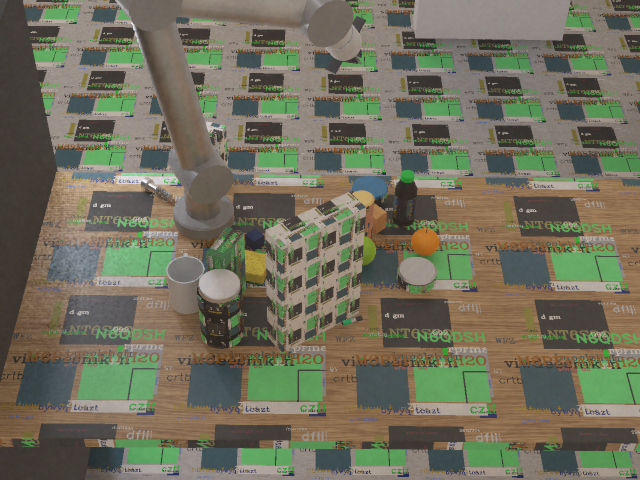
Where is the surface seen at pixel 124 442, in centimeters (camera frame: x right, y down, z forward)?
(-37.0, 38.3, 197.9)

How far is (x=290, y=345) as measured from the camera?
2.126m

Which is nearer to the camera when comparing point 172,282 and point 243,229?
point 172,282

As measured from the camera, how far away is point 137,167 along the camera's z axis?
12.558 ft

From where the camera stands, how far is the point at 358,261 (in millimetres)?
2088

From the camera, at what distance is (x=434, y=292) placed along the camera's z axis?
2255 mm

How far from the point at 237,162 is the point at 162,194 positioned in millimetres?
1444

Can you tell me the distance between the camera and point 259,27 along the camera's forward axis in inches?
177.14

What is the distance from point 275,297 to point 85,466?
45.26 inches

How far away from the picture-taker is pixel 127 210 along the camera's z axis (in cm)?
241.8

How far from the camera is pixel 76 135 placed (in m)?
3.952

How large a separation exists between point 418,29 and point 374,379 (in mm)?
2640

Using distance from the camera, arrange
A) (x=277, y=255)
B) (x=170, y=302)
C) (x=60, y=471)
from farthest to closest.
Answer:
1. (x=60, y=471)
2. (x=170, y=302)
3. (x=277, y=255)

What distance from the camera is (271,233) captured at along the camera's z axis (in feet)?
6.348

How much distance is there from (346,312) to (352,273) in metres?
0.112

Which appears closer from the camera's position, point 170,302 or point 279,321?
point 279,321

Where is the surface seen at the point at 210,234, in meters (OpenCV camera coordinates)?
(-0.245, -0.012, 2.343)
